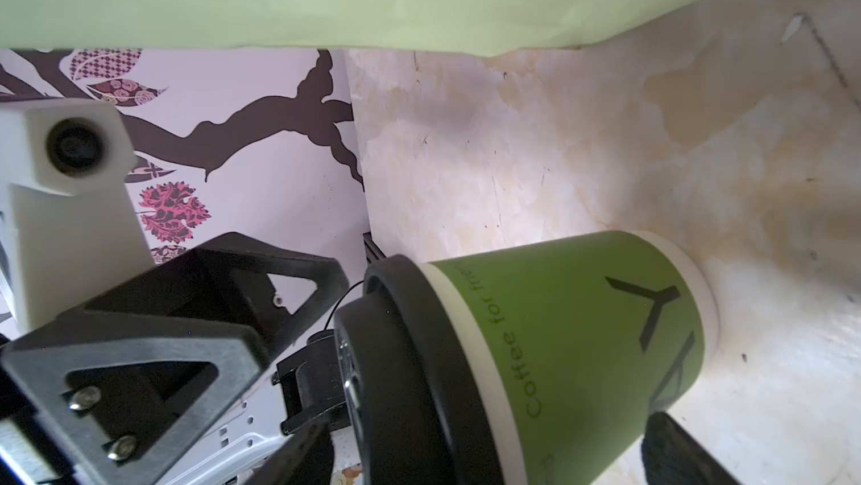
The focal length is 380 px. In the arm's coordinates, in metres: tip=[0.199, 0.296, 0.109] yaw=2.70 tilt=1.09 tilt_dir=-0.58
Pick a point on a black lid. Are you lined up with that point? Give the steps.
Black lid: pixel (427, 412)
Spot straight below the gripper: (674, 342)
Error right in the image ≈ 0.003 m
Error up in the image ≈ 0.016 m (measured in the arm's xy plane; from this camera angle, the point appears below the landing spot)
Image right, in the arm's axes = (cos(yaw), sin(yaw)) = (cos(2.70), sin(2.70)) = (-0.904, 0.427)
Image up, in the arm's axes = (-sin(yaw), cos(yaw)) = (-0.427, -0.904)
Move = error right × image right + error up × image up = 0.003 × (-0.904, 0.427) + 0.016 × (-0.427, -0.904) = (-0.010, -0.013) m
New position = tip + move = (0.199, 0.296) + (-0.010, -0.013) = (0.189, 0.283) m
Distance to move = √((-0.010)² + (-0.013)²) = 0.016 m
Lined up (within 0.02 m)? 0.016 < 0.02, so yes
